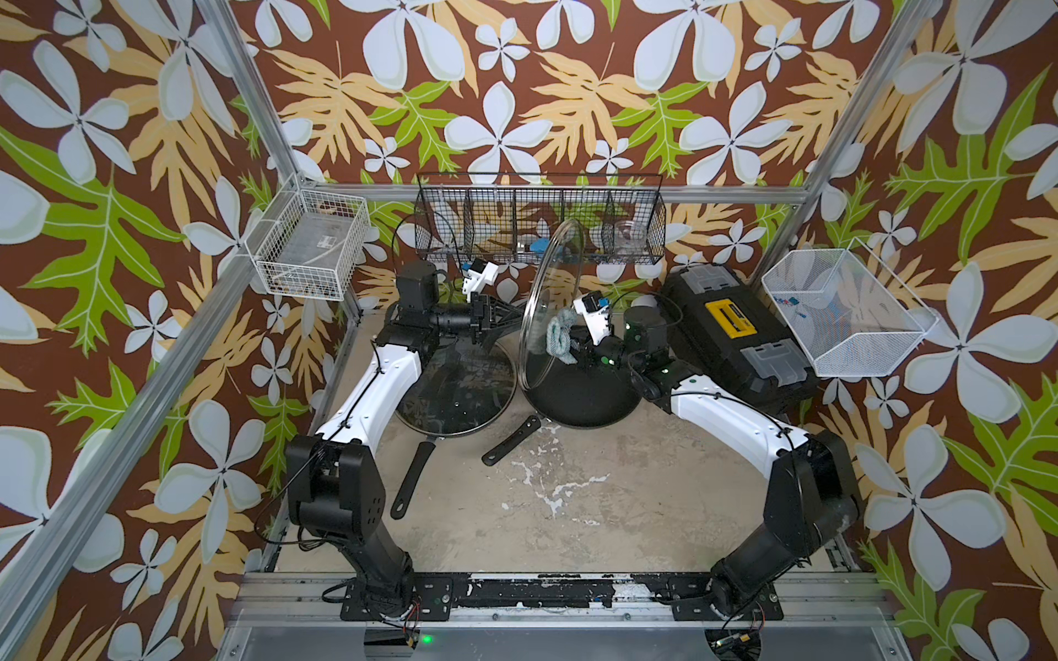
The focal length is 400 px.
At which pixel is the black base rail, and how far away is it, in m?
(690, 596), 0.755 m
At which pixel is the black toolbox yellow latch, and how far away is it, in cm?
(750, 348), 90.4 cm
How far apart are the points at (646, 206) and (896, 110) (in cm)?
46.4
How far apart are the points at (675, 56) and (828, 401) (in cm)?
78.6
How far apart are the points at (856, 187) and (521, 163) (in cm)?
70.3
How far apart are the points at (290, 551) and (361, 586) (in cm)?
28.0
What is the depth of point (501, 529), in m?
0.841
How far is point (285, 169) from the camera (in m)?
0.887
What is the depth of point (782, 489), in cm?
45.8
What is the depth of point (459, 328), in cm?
68.3
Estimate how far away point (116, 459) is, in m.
0.498
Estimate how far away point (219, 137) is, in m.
0.718
